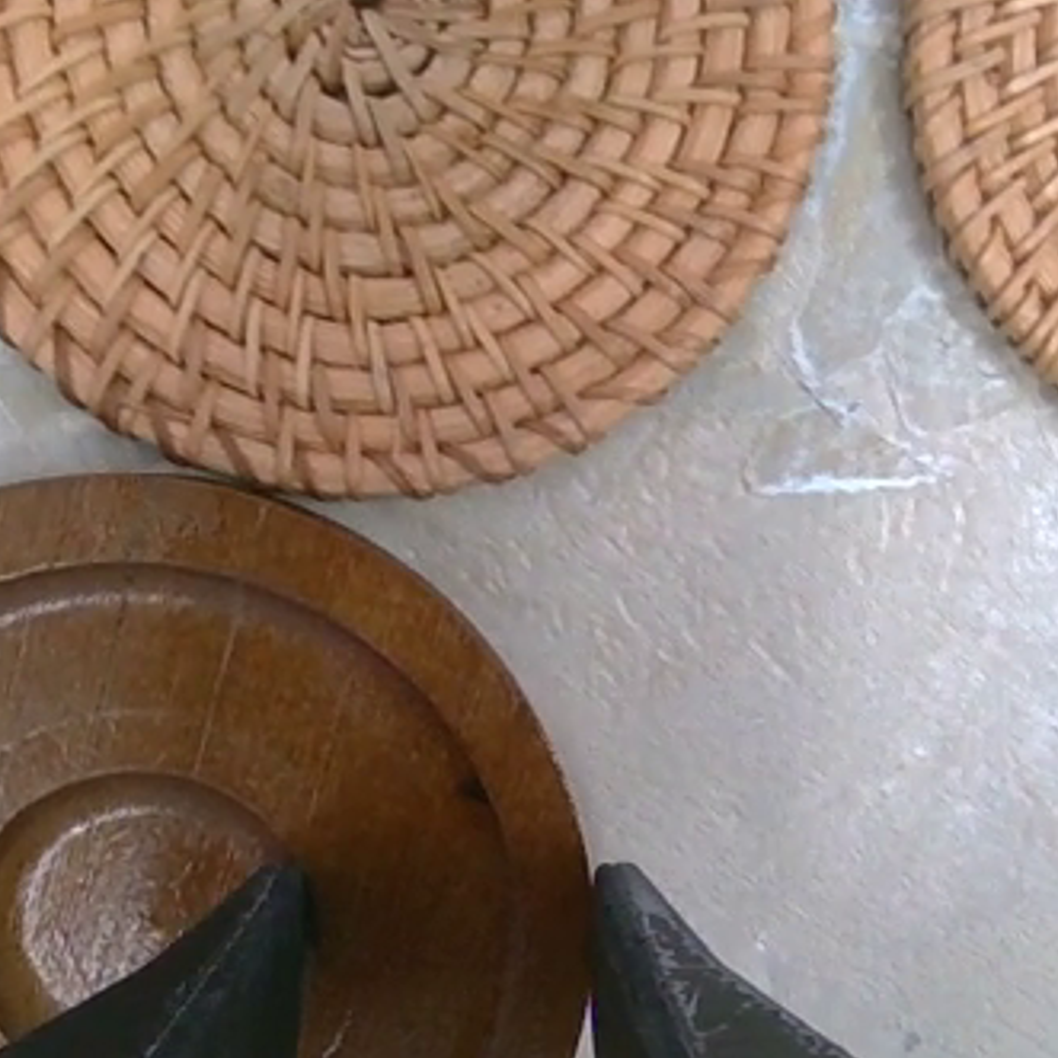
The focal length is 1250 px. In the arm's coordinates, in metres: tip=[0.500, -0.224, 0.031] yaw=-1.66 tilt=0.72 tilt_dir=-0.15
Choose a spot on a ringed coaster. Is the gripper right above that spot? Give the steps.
Ringed coaster: pixel (65, 704)
Going straight down, the gripper lands at: (448, 889)
Gap right in the picture ≈ -0.044 m
Gap up in the picture ≈ 0.023 m
Picture right, in the arm's axes = (cos(yaw), sin(yaw)) = (cos(-1.66), sin(-1.66)) = (-0.089, -0.996)
Picture up, in the arm's axes = (-sin(yaw), cos(yaw)) = (0.996, -0.089)
Move = gap right × picture right + gap up × picture up = -0.044 × (-0.089, -0.996) + 0.023 × (0.996, -0.089) = (0.027, 0.042) m
Target = tip + move = (0.500, -0.224) + (0.027, 0.042) = (0.527, -0.182) m
Distance to move = √(0.027² + 0.042²) = 0.050 m
Lined up (within 0.02 m)? 0.050 ≥ 0.02, so no
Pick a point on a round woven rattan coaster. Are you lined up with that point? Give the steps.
Round woven rattan coaster: pixel (350, 196)
Going straight down, the gripper lands at: (448, 889)
Gap right in the picture ≈ -0.011 m
Gap up in the picture ≈ 0.080 m
Picture right, in the arm's axes = (cos(yaw), sin(yaw)) = (cos(-1.66), sin(-1.66)) = (-0.089, -0.996)
Picture up, in the arm's axes = (-sin(yaw), cos(yaw)) = (0.996, -0.089)
Move = gap right × picture right + gap up × picture up = -0.011 × (-0.089, -0.996) + 0.080 × (0.996, -0.089) = (0.081, 0.004) m
Target = tip + move = (0.500, -0.224) + (0.081, 0.004) = (0.581, -0.220) m
Distance to move = √(0.081² + 0.004²) = 0.081 m
Lined up (within 0.02 m)? 0.081 ≥ 0.02, so no
